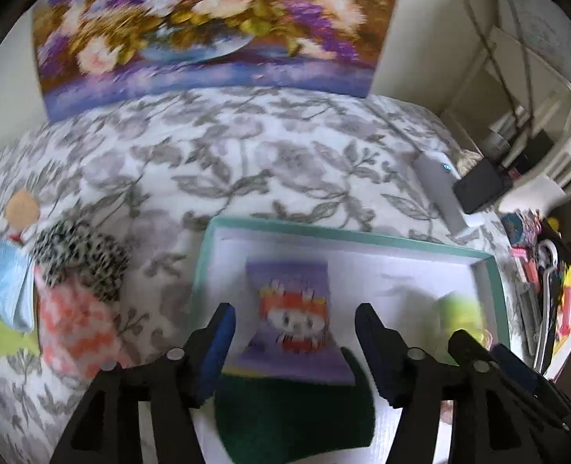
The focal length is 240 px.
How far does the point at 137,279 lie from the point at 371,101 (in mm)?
411

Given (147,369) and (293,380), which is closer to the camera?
(147,369)

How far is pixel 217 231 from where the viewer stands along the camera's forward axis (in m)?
0.172

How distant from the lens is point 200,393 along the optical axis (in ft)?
0.205

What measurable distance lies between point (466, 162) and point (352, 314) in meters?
0.300

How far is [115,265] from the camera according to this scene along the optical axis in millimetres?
138

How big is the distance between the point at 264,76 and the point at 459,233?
337mm

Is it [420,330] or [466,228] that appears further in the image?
[466,228]

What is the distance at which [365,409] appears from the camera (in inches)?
4.37

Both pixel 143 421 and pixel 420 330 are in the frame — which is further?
pixel 420 330

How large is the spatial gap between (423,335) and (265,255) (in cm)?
15.3

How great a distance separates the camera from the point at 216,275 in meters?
0.169

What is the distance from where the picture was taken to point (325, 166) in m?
0.244

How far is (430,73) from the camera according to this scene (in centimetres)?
34.5

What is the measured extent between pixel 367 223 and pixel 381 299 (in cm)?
7.4

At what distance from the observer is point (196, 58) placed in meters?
0.257

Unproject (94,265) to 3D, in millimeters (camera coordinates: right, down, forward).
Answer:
(-122, 19, 116)

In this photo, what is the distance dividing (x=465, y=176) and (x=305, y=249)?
20.0cm

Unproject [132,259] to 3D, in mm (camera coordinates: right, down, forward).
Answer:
(-127, 21, 168)

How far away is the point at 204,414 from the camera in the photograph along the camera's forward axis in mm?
121

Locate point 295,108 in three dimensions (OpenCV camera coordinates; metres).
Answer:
(0.012, -0.167, 0.292)

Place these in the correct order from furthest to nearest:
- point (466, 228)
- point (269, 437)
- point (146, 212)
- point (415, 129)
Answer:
point (415, 129), point (466, 228), point (146, 212), point (269, 437)

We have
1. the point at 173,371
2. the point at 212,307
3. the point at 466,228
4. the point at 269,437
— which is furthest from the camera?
the point at 466,228
